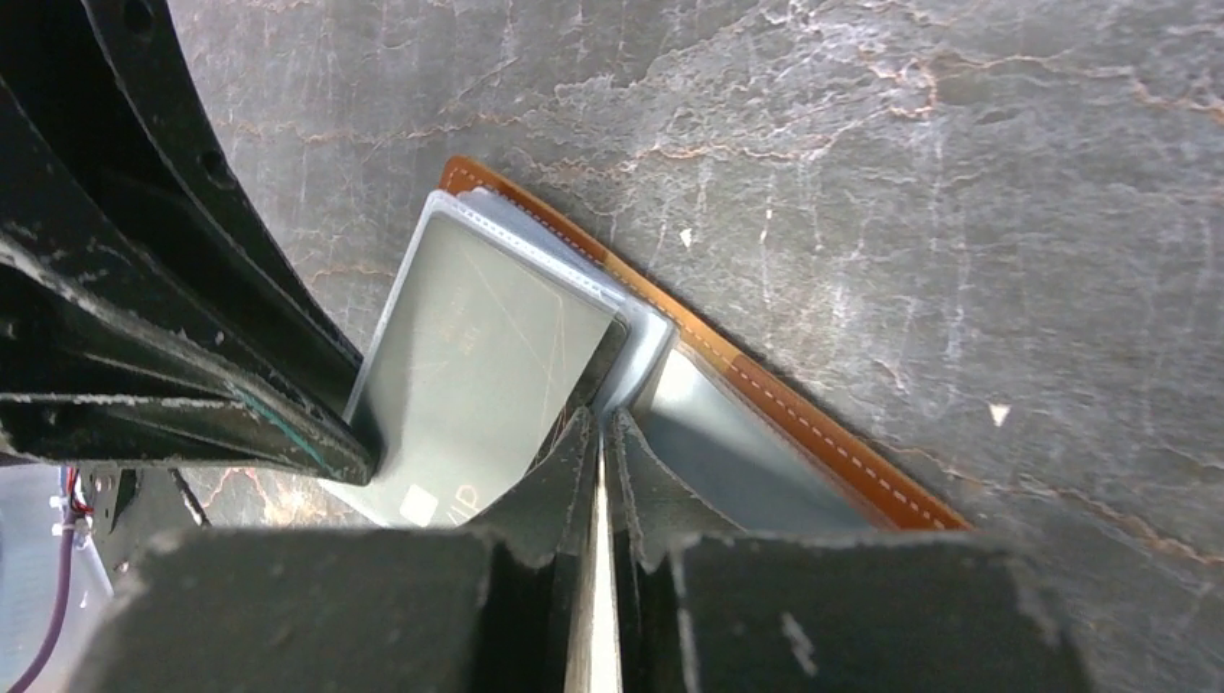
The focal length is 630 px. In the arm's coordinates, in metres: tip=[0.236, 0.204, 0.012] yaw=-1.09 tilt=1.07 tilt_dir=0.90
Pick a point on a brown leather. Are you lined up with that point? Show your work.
Brown leather: at (873, 482)
Spot straight below the gripper: (620, 416)
Error right in the picture ≈ 0.060 m
Error up in the picture ≈ -0.011 m
Picture right, in the arm's axes = (cos(yaw), sin(yaw)) = (cos(-1.09), sin(-1.09)) = (0.462, -0.887)
Picture up, in the arm's axes = (-sin(yaw), cos(yaw)) = (0.887, 0.462)
Move = error right * picture right + error up * picture up = 0.060 * (0.462, -0.887) + (-0.011) * (0.887, 0.462) = (0.018, -0.058) m
New position = tip + move = (0.236, 0.204) + (0.018, -0.058) = (0.254, 0.146) m
Length of the move = sqrt(0.018^2 + (-0.058)^2) = 0.061 m
Lined up (within 0.02 m)? 0.061 >= 0.02, so no
